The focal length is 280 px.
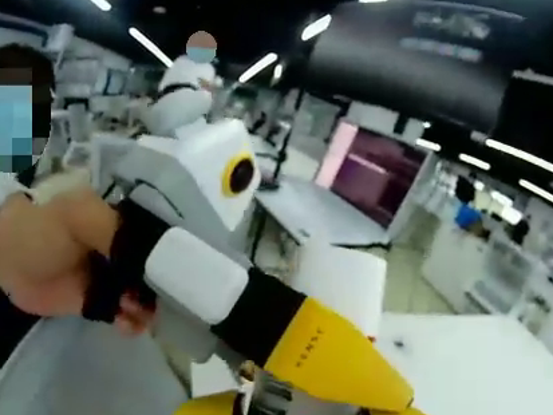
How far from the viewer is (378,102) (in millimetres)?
616

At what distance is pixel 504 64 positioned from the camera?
372mm

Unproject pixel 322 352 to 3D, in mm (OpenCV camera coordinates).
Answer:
(13, 43, 76)

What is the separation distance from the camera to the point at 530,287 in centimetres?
120.7

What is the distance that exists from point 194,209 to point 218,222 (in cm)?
2.0

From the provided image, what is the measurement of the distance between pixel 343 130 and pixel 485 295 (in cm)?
164.3

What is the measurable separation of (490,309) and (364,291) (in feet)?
6.681

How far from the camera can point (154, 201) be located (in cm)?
12.0

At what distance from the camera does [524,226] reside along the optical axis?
3.285 metres

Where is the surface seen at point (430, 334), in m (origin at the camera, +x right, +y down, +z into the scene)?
(0.349, 0.276, 0.526)

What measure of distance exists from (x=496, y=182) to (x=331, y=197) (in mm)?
4818

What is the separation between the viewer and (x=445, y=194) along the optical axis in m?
2.905

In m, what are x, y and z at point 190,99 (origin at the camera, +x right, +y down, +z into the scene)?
(-0.049, -0.062, 0.148)

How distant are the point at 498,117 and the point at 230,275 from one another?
54.8 cm

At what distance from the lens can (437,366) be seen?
0.422m

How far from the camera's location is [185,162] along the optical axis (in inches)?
4.78

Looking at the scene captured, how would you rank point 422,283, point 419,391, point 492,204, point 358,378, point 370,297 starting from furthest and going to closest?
point 492,204, point 422,283, point 419,391, point 370,297, point 358,378

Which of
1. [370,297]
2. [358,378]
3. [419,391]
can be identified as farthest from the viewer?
[419,391]

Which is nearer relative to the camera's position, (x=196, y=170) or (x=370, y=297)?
(x=370, y=297)

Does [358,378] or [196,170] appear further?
[196,170]

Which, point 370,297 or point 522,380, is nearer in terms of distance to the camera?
point 370,297

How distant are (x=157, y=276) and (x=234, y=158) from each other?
8.0 centimetres

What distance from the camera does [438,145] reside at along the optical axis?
15.271 feet
